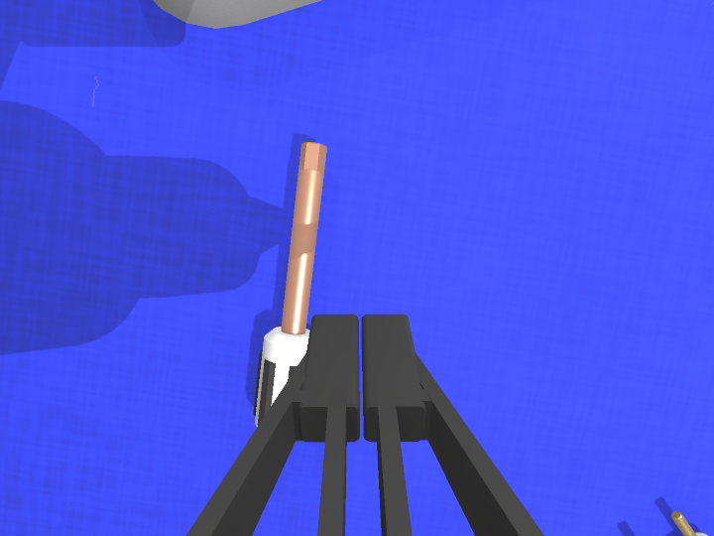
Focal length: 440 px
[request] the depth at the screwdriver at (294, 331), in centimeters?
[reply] 16.7
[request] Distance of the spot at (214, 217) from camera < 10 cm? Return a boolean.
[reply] False
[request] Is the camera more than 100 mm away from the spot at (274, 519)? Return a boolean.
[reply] True
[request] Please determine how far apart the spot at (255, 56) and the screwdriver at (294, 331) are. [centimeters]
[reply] 10.7
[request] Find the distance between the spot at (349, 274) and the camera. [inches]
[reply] 7.1
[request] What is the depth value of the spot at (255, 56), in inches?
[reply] 6.8
